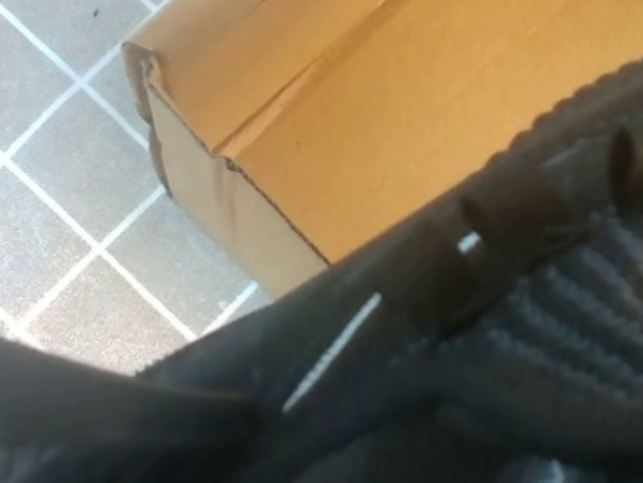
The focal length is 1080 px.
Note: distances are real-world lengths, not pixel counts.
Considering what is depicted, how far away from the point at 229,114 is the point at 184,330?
0.255 ft

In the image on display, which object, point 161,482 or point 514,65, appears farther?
point 514,65

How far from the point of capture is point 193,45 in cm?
27.0

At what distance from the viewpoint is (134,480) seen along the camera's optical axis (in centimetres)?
11.6

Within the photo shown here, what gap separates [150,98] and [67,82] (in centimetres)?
12.5

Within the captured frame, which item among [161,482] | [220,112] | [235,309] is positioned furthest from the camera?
[235,309]

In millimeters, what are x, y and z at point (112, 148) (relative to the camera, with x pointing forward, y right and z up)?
(389, -75, 33)

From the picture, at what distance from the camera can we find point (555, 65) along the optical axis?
0.402 meters

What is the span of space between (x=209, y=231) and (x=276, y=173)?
3.3 cm

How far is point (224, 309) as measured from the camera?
379 millimetres

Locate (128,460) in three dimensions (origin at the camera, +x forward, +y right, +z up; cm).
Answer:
(11.5, -2.1, -2.4)

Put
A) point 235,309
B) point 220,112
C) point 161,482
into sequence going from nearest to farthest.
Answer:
point 161,482 → point 220,112 → point 235,309

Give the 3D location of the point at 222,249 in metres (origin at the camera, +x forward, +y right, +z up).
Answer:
(0.382, -0.035, -0.003)

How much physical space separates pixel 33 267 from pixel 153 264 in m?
0.042

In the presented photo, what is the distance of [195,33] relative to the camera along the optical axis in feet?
0.883

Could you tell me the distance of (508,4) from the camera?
1.333ft

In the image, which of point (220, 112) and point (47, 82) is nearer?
point (220, 112)

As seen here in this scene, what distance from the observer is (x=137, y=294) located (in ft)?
1.239

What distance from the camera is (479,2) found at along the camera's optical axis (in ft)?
1.331

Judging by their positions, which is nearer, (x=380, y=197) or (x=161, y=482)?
(x=161, y=482)

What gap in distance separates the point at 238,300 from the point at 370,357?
26.8 cm

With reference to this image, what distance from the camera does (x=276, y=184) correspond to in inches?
15.14

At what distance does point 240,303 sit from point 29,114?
0.103 metres
